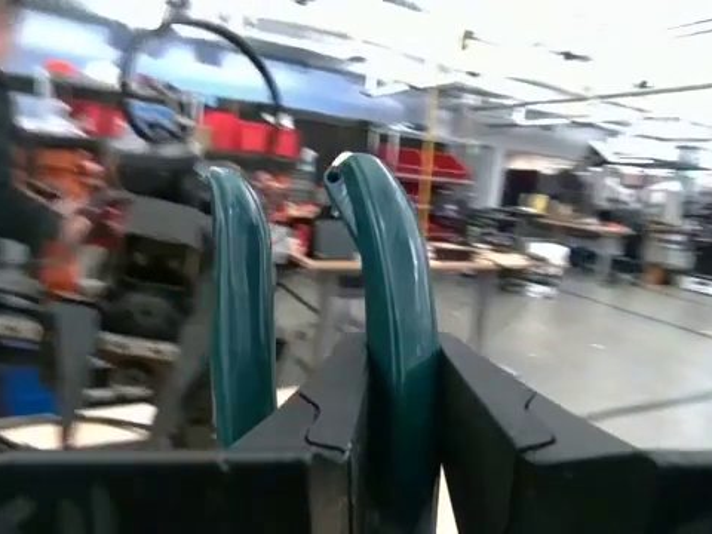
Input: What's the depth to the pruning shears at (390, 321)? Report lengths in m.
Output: 0.088m.
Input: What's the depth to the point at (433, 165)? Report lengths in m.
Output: 5.477m.
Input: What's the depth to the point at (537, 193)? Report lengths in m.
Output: 5.490m.
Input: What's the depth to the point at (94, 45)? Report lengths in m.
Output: 4.193m.
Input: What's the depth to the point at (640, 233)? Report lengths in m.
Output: 5.520m.
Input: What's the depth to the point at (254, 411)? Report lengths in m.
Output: 0.102m.
